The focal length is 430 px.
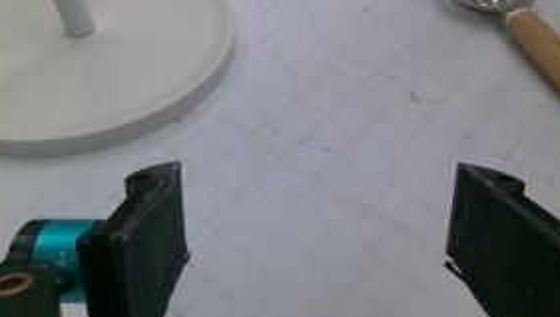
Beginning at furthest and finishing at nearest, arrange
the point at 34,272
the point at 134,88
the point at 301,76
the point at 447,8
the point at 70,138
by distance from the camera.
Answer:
the point at 447,8 > the point at 301,76 > the point at 134,88 > the point at 70,138 > the point at 34,272

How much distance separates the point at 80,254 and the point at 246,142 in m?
0.175

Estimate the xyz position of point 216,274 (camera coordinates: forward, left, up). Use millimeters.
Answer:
(190, 28, -51)

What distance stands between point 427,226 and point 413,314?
4.6cm

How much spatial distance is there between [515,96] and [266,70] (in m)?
0.159

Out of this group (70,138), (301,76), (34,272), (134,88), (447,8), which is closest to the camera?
(34,272)

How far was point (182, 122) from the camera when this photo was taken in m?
0.252

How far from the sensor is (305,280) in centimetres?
18.9

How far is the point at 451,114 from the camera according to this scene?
26.2cm

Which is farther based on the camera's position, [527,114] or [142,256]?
[527,114]

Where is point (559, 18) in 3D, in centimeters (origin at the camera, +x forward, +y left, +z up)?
(33.8, -21.6, 10.8)

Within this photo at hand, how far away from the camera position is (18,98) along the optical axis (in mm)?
246

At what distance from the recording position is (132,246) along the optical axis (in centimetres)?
7.3

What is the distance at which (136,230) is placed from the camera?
7.5cm

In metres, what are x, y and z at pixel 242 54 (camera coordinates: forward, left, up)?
(0.296, 0.026, 0.070)

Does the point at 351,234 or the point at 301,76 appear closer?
the point at 351,234

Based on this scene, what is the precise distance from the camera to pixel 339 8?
13.31 inches

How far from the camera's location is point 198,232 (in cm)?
20.4

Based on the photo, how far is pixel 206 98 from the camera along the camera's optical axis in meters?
0.265

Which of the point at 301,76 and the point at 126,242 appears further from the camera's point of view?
the point at 301,76

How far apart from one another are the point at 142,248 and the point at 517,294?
0.227ft

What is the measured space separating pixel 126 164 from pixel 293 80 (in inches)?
4.56

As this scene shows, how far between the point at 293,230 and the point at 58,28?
21.6 centimetres
